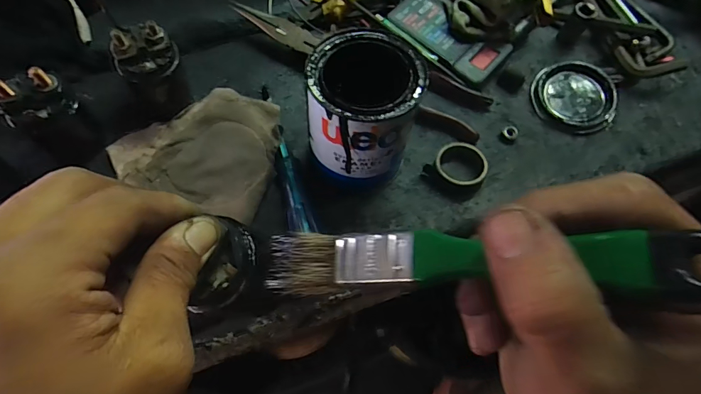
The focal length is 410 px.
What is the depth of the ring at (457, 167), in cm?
35.4
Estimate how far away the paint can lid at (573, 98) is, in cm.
38.5
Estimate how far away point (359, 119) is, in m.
0.279
